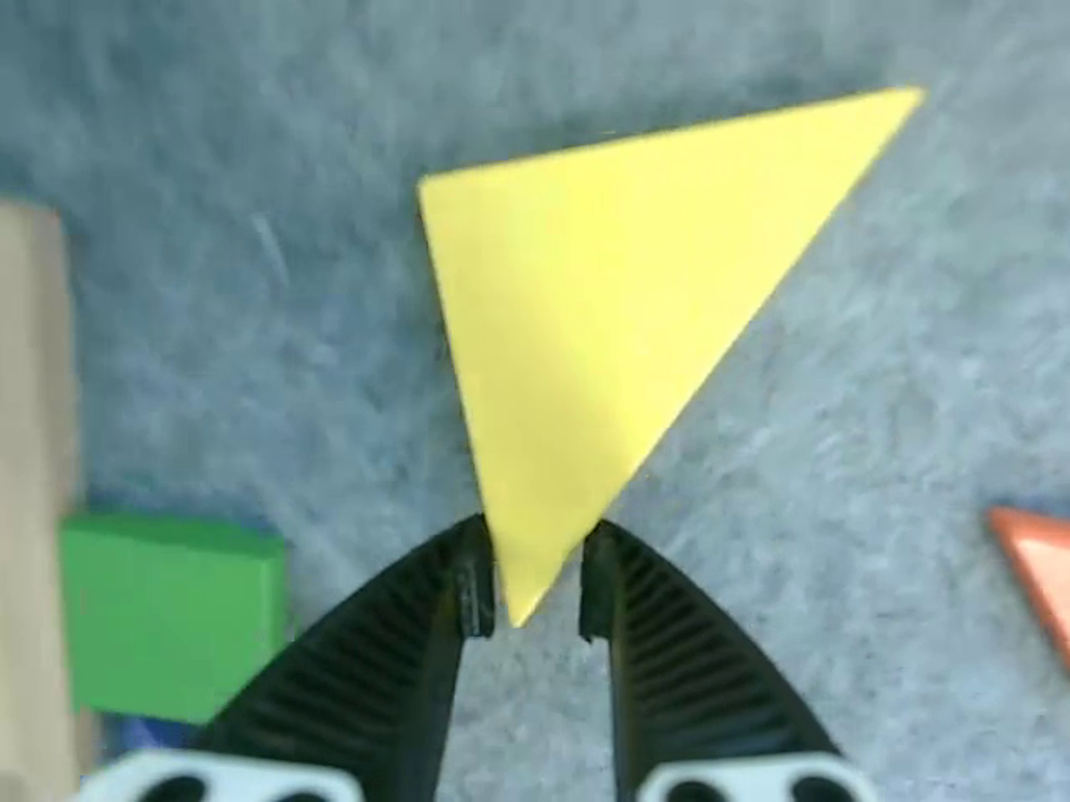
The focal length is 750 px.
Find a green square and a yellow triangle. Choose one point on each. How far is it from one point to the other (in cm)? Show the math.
Green square: pixel (173, 600), depth ~ 12.7 cm
Yellow triangle: pixel (604, 271), depth ~ 11.3 cm
Difference in the image plane ~ 8.9 cm
Depth difference = 12.7 - 11.3 = 1.4 cm
Distance = sqrt(difference in the image plane**2 + depth difference**2) = sqrt(8.9**2 + 1.4**2) = 9.0 cm
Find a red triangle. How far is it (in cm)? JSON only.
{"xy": [1034, 538], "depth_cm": 12.2}
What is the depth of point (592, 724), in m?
0.14
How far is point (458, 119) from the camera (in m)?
0.11
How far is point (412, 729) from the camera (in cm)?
8.2
